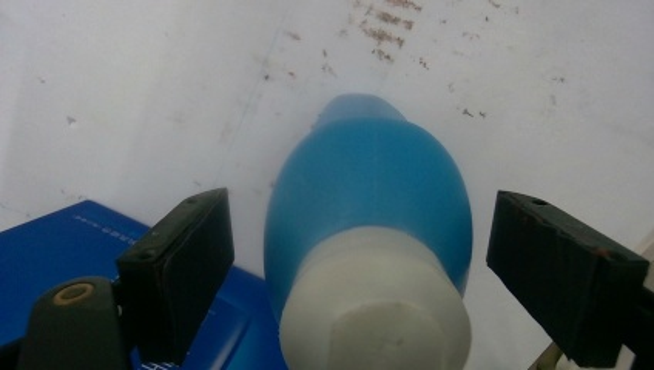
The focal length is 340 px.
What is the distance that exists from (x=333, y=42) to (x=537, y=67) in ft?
0.437

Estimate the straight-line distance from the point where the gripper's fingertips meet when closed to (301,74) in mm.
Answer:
141

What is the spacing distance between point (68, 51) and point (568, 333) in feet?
1.012

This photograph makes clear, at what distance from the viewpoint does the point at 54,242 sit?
0.209m

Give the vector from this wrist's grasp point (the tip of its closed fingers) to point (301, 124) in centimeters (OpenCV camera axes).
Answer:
(-2.7, -5.1, 12.1)

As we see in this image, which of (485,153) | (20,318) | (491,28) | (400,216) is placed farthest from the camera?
(485,153)

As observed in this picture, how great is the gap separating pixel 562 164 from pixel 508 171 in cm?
3.7

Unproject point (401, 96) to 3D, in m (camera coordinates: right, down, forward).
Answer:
(0.050, -0.060, 0.225)

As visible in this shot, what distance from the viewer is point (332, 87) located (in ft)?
0.743

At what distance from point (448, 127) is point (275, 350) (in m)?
0.187

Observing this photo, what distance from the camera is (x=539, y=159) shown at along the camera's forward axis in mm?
232

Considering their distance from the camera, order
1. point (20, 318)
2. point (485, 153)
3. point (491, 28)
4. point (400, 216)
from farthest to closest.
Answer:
1. point (485, 153)
2. point (491, 28)
3. point (20, 318)
4. point (400, 216)

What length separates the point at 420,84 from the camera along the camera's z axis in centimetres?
22.3

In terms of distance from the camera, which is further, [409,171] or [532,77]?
[532,77]

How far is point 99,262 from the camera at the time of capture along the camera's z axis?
21.0 cm

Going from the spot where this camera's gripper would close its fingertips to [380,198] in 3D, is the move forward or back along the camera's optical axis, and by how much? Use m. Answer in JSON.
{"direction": "back", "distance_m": 0.044}

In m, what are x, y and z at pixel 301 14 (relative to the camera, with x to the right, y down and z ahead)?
(-0.016, -0.110, 0.215)

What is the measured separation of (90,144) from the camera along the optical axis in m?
0.249

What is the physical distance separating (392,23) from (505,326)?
0.247 metres

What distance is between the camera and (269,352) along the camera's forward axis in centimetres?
21.0

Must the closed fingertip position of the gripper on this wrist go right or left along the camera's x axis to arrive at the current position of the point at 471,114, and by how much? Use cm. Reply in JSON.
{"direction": "right", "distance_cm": 8.8}

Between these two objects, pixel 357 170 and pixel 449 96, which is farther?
pixel 449 96

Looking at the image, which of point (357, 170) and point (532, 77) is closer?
point (357, 170)

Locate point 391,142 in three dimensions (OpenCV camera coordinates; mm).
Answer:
(15, -10, 77)

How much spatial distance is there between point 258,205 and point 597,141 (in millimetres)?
243

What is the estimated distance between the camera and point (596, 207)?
239 millimetres

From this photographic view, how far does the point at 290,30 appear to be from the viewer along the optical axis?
8.57 inches
